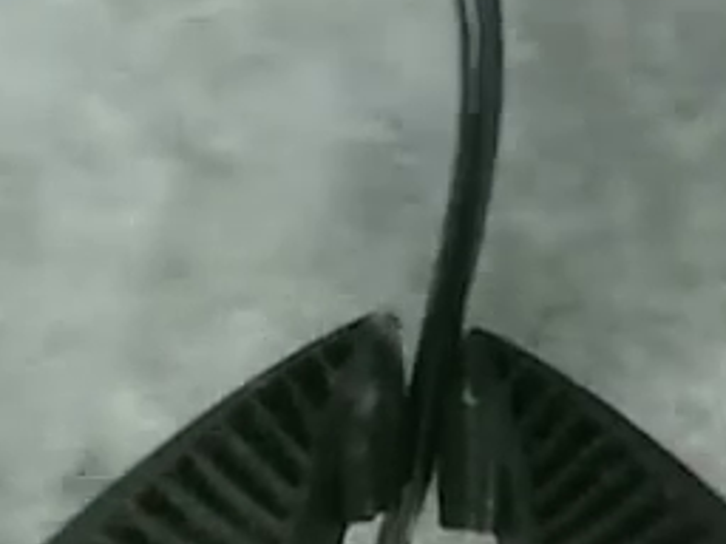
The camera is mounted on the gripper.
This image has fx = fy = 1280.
Q: Tell me the distance from the viewpoint to the spot at 163,349.
1: 3 inches 2: 5 inches 3: 2 inches 4: 1 inch
A: 2
Q: So how far away from us is the spot at 330,97 in this picture?
1: 9 inches 2: 5 inches
A: 2
Q: Checking: how far is the spot at 304,168 from my camera right now?
1: 5 inches 2: 3 inches 3: 9 inches
A: 1
Q: distance the spot at 163,349 and the spot at 304,168
(in inches) Round it.
A: 1 inch
Q: Let me know the depth of the spot at 687,1.
1: 8 inches 2: 4 inches
A: 2
Q: Check: the spot at 545,460 nearer than 7 inches to camera?
1: No 2: Yes
A: 2
Q: Estimate the camera's range to the spot at 602,519. (in inches) Round it.
A: 4 inches
Q: From the camera, how far is the spot at 364,38?
1: 2 inches 2: 4 inches 3: 20 inches 4: 9 inches
A: 2
